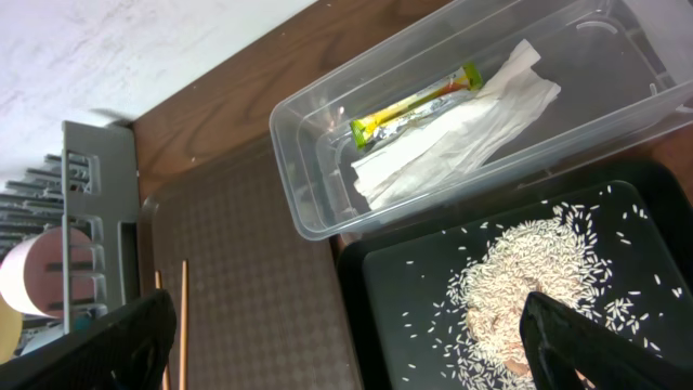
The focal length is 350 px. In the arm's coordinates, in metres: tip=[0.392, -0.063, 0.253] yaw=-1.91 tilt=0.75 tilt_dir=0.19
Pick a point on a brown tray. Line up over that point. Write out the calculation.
Brown tray: at (267, 337)
Where the gripper would land: (465, 283)
Gap right in the image ≈ -0.216 m
Gap up in the image ≈ -0.066 m
Image right, in the arm's axes = (cos(yaw), sin(yaw)) = (cos(-1.91), sin(-1.91)) = (-0.333, -0.943)
Image up, in the arm's axes = (-sin(yaw), cos(yaw)) = (0.943, -0.333)
Move = gap right × image right + gap up × image up = -0.216 × (-0.333, -0.943) + (-0.066) × (0.943, -0.333) = (0.010, 0.226) m
Goal = tip + move = (0.392, -0.063) + (0.010, 0.226) = (0.402, 0.163) m
Length of the move = √(0.010² + 0.226²) = 0.226 m
Lined up before the move (within 0.02 m)? 0.226 ≥ 0.02, so no
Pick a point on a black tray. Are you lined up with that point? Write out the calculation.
Black tray: at (386, 290)
Where the gripper would land: (465, 283)
Gap right in the image ≈ -0.077 m
Gap up in the image ≈ -0.009 m
Image right, in the arm's axes = (cos(yaw), sin(yaw)) = (cos(-1.91), sin(-1.91)) = (-0.333, -0.943)
Image up, in the arm's axes = (-sin(yaw), cos(yaw)) = (0.943, -0.333)
Move = gap right × image right + gap up × image up = -0.077 × (-0.333, -0.943) + (-0.009) × (0.943, -0.333) = (0.017, 0.076) m
Goal = tip + move = (0.392, -0.063) + (0.017, 0.076) = (0.409, 0.013) m
Length of the move = √(0.017² + 0.076²) = 0.078 m
Lined up (within 0.02 m)? 0.078 ≥ 0.02, so no
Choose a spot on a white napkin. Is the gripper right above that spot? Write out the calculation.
White napkin: at (446, 147)
Where the gripper would land: (465, 283)
Gap right in the image ≈ -0.008 m
Gap up in the image ≈ 0.128 m
Image right, in the arm's axes = (cos(yaw), sin(yaw)) = (cos(-1.91), sin(-1.91)) = (-0.333, -0.943)
Image up, in the arm's axes = (-sin(yaw), cos(yaw)) = (0.943, -0.333)
Move = gap right × image right + gap up × image up = -0.008 × (-0.333, -0.943) + 0.128 × (0.943, -0.333) = (0.123, -0.035) m
Goal = tip + move = (0.392, -0.063) + (0.123, -0.035) = (0.515, -0.098) m
Length of the move = √(0.123² + (-0.035)²) = 0.128 m
Lined up (within 0.02 m)? 0.128 ≥ 0.02, so no
